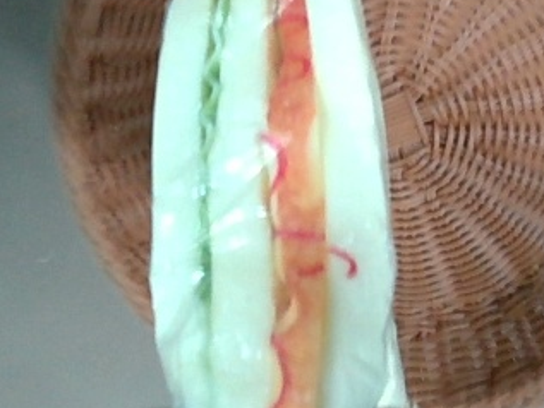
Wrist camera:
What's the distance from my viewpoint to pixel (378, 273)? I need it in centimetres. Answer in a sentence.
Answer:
I'd say 13.5 cm.
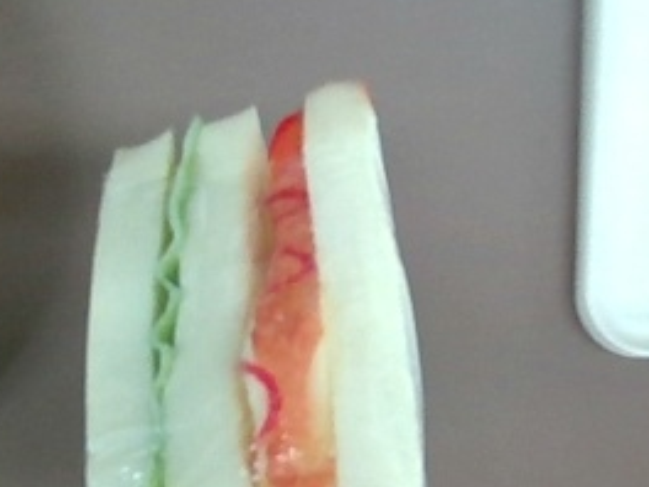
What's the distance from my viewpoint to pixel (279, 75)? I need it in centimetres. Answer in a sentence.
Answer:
I'd say 42.5 cm.
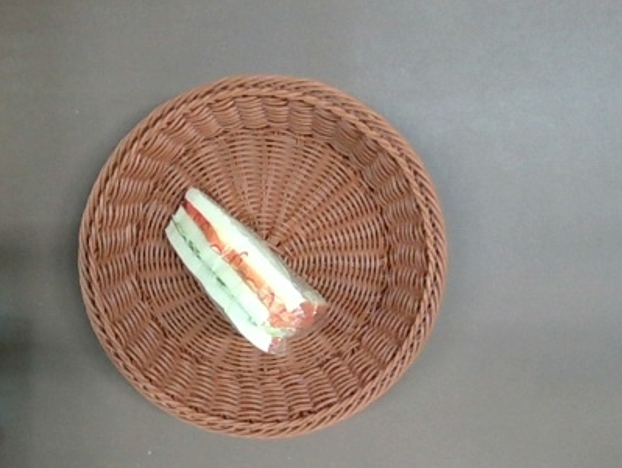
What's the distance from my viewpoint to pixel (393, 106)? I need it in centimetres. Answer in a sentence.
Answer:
I'd say 53.1 cm.
